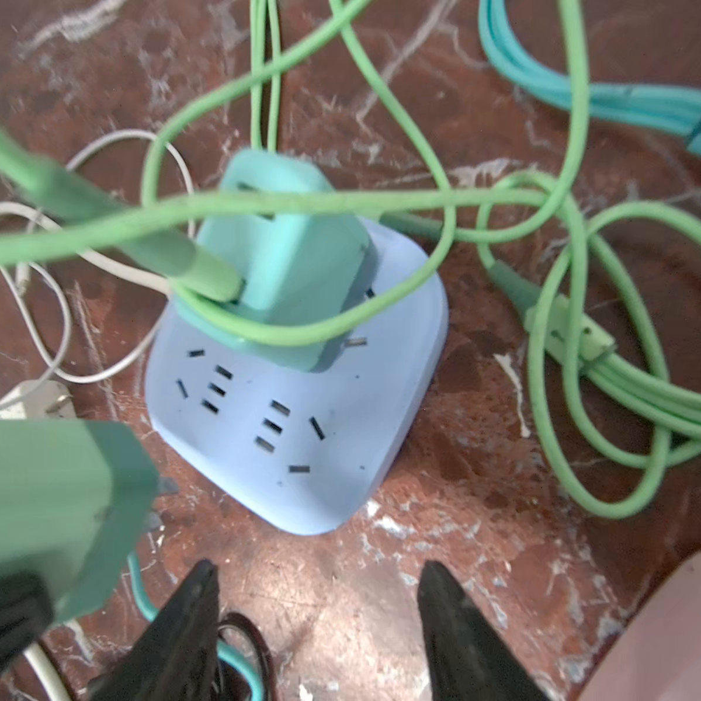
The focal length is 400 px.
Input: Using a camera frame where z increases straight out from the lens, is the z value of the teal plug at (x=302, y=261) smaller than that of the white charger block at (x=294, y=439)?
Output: yes
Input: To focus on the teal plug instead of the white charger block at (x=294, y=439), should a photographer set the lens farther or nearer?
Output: nearer
